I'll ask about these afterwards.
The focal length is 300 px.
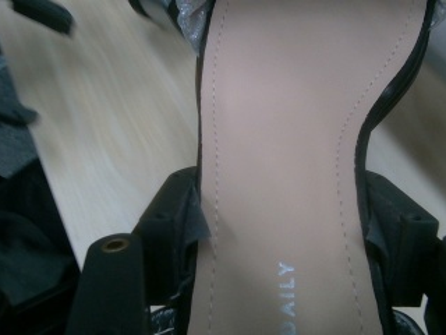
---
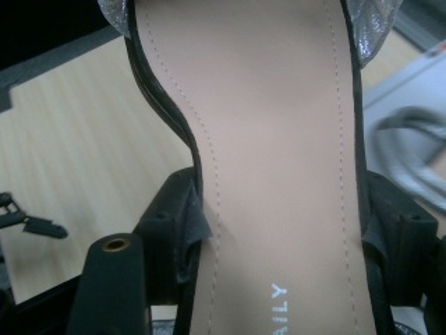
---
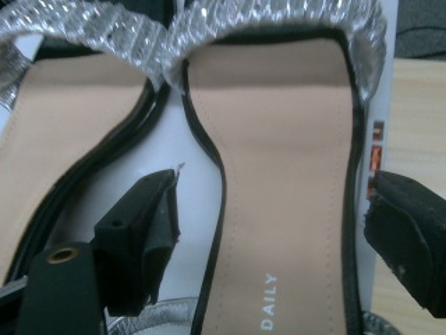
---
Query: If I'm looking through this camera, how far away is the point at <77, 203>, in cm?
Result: From where the picture was taken, the point at <77, 203> is about 17.0 cm away.
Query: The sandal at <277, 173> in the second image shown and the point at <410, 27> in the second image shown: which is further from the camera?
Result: Measured from the camera, the farther of the sandal at <277, 173> in the second image shown and the point at <410, 27> in the second image shown is the point at <410, 27> in the second image shown.
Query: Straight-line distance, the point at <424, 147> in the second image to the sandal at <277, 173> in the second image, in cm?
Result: The estimated distance from the sandal at <277, 173> in the second image to the point at <424, 147> in the second image is 34.0 cm.
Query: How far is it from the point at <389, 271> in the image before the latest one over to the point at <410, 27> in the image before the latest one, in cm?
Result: distance from the point at <389, 271> in the image before the latest one to the point at <410, 27> in the image before the latest one is roughly 48.2 cm
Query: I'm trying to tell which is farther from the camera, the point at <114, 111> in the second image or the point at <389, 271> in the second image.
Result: Depth comparison of the point at <114, 111> in the second image and the point at <389, 271> in the second image: the farther is the point at <114, 111> in the second image.
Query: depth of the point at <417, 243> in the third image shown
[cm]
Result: The estimated depth of the point at <417, 243> in the third image shown from the camera is 7.1 cm.
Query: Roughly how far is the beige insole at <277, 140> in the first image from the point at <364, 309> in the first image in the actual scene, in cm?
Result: The beige insole at <277, 140> in the first image and the point at <364, 309> in the first image sit about 4.8 cm from each other.
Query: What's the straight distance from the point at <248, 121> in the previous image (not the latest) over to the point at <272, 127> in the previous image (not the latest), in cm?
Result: The point at <248, 121> in the previous image (not the latest) and the point at <272, 127> in the previous image (not the latest) are 0.7 cm apart.
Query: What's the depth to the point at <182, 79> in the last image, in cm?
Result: The point at <182, 79> in the last image lies at roughly 16.9 cm from the camera.
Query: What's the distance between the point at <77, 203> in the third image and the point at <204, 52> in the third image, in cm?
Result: The estimated distance from the point at <204, 52> in the third image to the point at <77, 203> in the third image is 10.8 cm.
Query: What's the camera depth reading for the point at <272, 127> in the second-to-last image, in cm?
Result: Relative to the camera, the point at <272, 127> in the second-to-last image sits at a depth of 9.0 cm.
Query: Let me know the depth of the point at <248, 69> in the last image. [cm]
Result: The point at <248, 69> in the last image sits 15.9 cm from the camera.
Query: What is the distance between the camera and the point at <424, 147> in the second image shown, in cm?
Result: The point at <424, 147> in the second image shown sits 34.1 cm from the camera.
